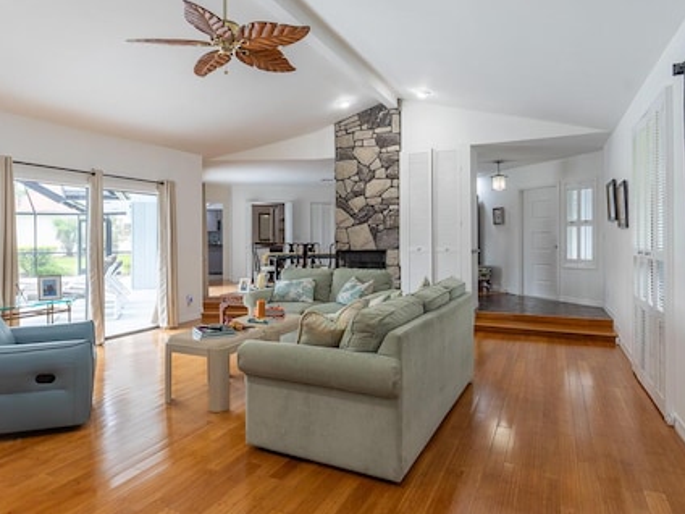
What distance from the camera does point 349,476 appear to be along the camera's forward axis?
2.68m

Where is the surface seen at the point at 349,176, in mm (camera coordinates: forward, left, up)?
(7550, -98, 1245)

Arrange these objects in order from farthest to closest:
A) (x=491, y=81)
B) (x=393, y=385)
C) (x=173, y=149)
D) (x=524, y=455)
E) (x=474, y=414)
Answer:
(x=173, y=149) → (x=491, y=81) → (x=474, y=414) → (x=524, y=455) → (x=393, y=385)

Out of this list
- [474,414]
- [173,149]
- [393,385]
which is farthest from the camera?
[173,149]

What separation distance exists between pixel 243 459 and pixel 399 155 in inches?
208

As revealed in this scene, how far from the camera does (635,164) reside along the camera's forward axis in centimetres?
447

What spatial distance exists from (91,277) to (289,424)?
3997 millimetres

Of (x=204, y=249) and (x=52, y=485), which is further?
(x=204, y=249)

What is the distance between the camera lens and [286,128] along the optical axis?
7183 mm

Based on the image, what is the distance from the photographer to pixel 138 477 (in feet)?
8.60

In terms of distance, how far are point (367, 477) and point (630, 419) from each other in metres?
2.04

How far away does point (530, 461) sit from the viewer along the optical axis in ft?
9.42

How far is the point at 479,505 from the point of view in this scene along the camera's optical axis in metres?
2.41

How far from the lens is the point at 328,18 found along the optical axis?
4155 mm

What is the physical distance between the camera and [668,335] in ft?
11.2

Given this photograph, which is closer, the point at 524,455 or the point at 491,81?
the point at 524,455

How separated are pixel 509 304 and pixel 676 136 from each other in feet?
15.4

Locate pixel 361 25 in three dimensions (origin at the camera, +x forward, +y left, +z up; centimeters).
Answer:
(415, -15, 200)

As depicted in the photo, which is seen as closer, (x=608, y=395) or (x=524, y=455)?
(x=524, y=455)

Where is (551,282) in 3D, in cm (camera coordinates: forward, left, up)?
(831, -346, -40)

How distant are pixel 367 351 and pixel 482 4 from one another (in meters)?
2.43

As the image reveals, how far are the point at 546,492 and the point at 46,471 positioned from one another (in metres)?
2.65

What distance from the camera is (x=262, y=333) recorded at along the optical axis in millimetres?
4113
